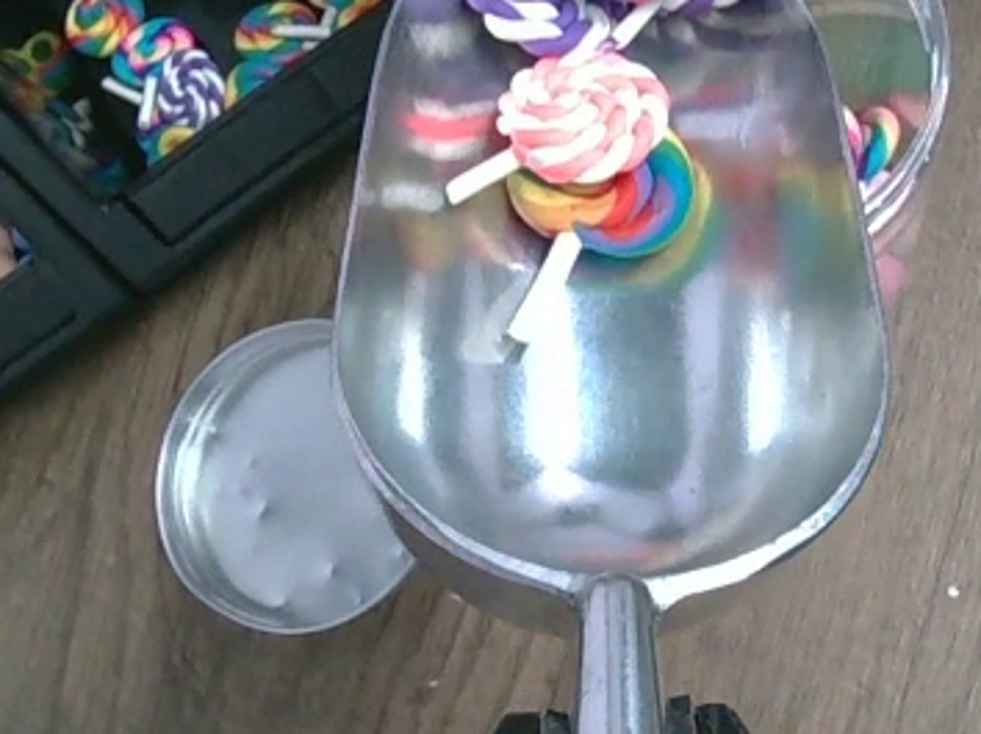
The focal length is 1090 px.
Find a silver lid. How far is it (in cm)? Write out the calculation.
Location: (275, 524)
Edge pixels: (220, 356), (312, 629)
Span in the image = √((312 − 220)² + (629 − 356)²) = 288 px
Physical span ≈ 8.3 cm
Depth = focal length × physical span / span in the image = 1090 × 8.3 / 288 = 31.4 cm
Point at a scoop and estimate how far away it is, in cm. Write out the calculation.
Location: (594, 480)
Edge pixels: (370, 477), (828, 524)
Span in the image = √((828 − 370)² + (524 − 477)²) = 460 px
Physical span ≈ 4.5 cm
Depth = focal length × physical span / span in the image = 1090 × 4.5 / 460 = 10.7 cm
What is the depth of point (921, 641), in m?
0.271
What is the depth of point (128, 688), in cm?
30.7
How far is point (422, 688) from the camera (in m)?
0.292
